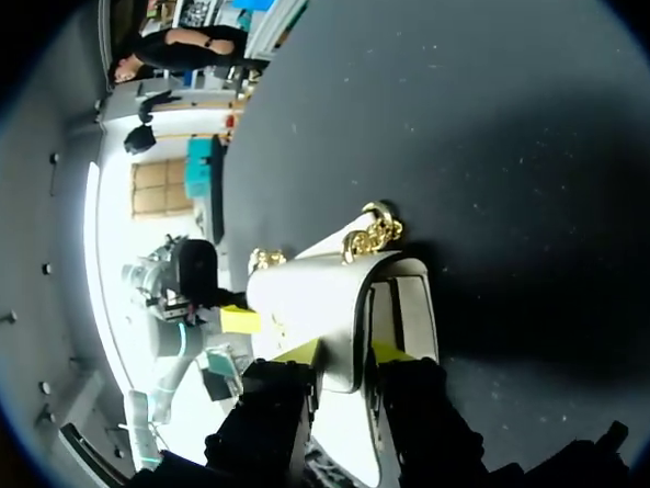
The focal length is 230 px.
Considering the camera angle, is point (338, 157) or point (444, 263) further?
point (338, 157)

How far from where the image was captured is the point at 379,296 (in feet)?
0.34

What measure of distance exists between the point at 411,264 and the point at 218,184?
1418 mm

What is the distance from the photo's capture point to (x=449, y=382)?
0.316 ft

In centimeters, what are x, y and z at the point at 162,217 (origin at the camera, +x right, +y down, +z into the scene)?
(-218.8, -36.7, 256.1)

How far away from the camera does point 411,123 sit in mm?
108

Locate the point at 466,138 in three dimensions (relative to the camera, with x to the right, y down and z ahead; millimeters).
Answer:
(63, -49, 83)

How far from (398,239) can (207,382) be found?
3229mm

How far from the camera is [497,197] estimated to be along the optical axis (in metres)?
0.07

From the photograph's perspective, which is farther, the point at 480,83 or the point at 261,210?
the point at 261,210

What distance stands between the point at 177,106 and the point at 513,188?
11.895 feet

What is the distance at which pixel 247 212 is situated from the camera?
42.0 centimetres

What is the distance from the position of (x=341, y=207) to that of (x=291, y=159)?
0.352 feet

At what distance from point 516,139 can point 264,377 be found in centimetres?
13.3

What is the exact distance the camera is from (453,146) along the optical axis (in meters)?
0.09

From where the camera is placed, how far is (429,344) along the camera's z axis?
100 mm

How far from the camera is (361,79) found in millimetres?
136

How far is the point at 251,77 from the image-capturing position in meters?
1.54

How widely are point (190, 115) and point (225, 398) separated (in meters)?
3.88

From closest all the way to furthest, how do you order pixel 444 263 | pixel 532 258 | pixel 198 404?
1. pixel 532 258
2. pixel 444 263
3. pixel 198 404

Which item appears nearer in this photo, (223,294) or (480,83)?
(480,83)

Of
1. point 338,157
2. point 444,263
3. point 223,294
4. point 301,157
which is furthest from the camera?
point 223,294

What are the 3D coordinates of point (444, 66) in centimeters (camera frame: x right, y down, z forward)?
(5.9, -9.3, 8.2)
